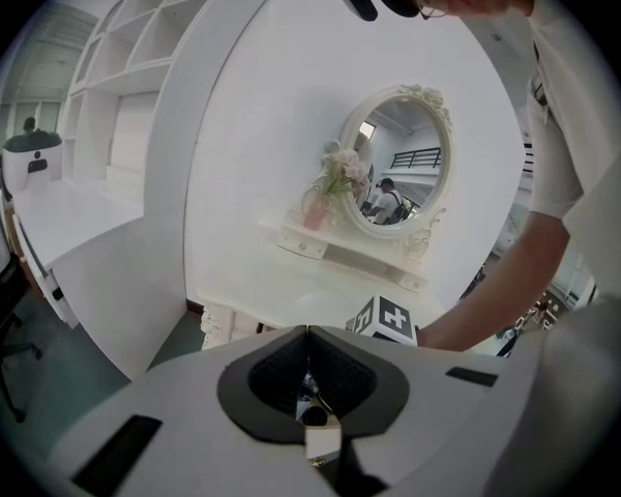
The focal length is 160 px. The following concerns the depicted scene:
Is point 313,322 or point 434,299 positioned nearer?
point 313,322

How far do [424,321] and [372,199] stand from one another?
1.750 ft

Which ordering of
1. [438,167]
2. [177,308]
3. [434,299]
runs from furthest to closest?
[177,308], [434,299], [438,167]

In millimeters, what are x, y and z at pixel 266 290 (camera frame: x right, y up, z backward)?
(-102, -97, -348)

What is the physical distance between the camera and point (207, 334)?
1.104ft

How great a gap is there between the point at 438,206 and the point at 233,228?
94.7cm

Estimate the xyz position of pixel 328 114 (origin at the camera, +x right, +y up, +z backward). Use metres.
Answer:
(0.069, 0.504, -0.481)

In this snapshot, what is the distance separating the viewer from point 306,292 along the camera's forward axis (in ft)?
1.297

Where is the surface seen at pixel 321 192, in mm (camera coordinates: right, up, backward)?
(36, 188, -502)

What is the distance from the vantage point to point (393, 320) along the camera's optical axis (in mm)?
173

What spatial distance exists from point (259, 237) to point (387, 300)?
479 millimetres

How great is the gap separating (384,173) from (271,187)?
474 millimetres

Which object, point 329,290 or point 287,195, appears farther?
point 287,195

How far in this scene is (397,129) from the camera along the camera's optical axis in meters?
0.506

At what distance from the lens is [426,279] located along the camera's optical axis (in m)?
0.623

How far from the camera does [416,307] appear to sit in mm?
547

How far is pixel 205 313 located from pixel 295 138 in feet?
2.087

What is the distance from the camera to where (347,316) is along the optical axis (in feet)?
1.214

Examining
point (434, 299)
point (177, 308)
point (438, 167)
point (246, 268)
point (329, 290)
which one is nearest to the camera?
point (246, 268)

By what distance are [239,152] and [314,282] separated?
568 mm

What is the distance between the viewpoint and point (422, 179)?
60.3 cm

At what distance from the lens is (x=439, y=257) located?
73.5 centimetres

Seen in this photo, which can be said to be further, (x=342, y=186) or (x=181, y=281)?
(x=181, y=281)
